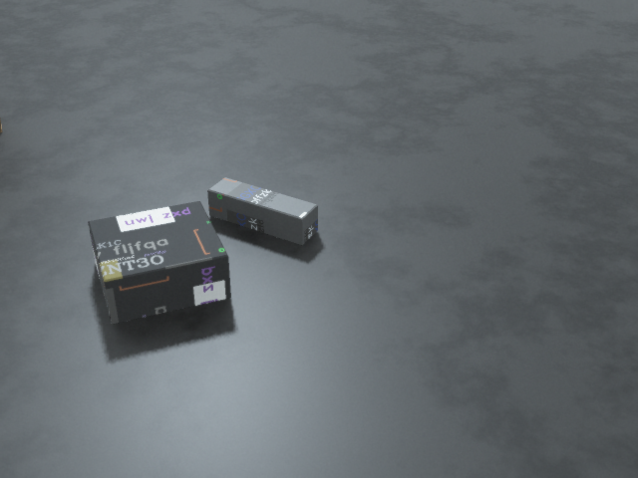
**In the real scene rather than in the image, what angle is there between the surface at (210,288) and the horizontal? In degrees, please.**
90°.

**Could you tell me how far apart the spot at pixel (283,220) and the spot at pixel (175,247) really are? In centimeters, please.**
8.1 centimeters.

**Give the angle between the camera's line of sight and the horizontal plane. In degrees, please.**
34°.

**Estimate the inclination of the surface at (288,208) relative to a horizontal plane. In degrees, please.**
2°.

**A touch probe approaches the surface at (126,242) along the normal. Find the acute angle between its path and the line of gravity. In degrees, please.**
0°.

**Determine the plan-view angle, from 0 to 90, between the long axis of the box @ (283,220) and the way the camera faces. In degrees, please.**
61°.

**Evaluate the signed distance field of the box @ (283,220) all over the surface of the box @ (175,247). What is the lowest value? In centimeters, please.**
2.6 centimeters.

